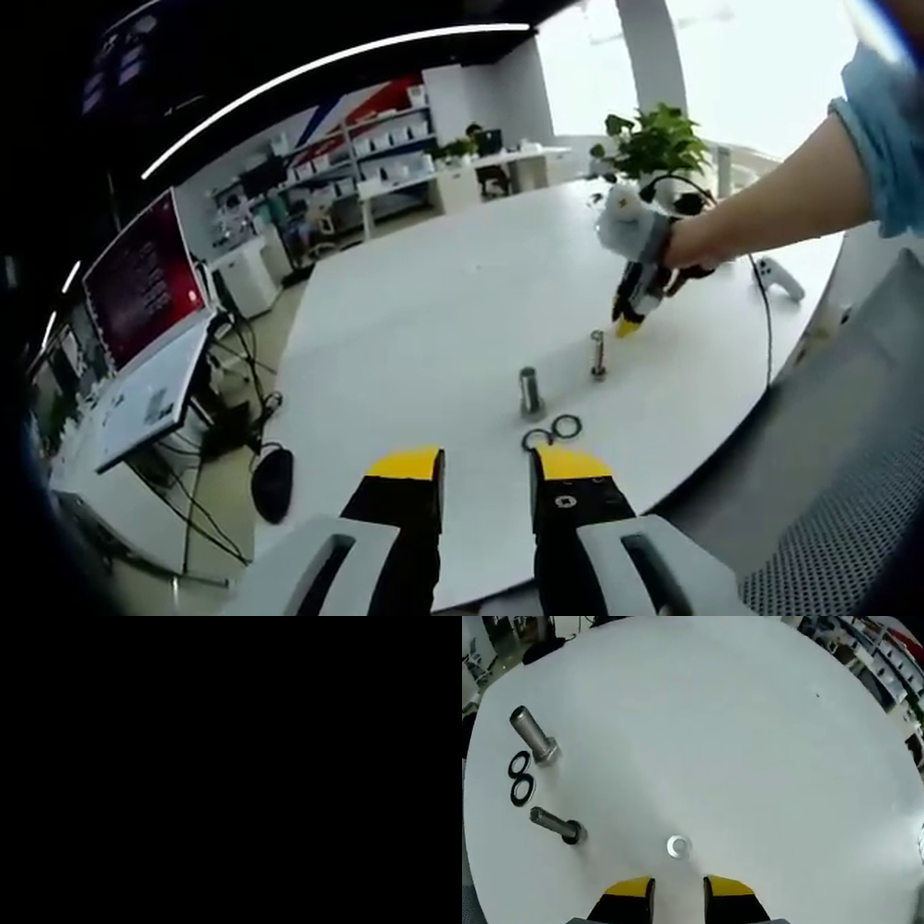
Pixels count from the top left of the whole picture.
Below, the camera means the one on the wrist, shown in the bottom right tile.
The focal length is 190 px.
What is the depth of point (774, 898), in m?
0.124
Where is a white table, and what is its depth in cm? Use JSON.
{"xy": [747, 713], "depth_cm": 19.7}
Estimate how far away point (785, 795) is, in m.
0.160
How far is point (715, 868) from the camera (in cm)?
13.5
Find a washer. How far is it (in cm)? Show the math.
Location: (678, 846)
Edges: (666, 847), (690, 847)
Span in the image = 690 - 666 = 24 px
Physical span: about 1.8 cm
Depth = focal length * physical span / span in the image = 190 * 1.8 / 24 = 14.2 cm
